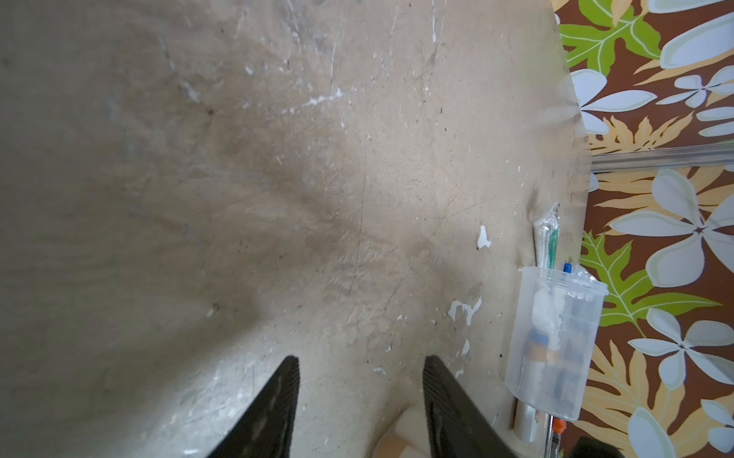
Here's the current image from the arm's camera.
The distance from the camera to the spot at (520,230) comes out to 32.2 centimeters.
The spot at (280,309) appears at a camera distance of 11.5 centimeters.
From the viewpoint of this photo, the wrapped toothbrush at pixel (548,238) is 33.6 centimeters away.
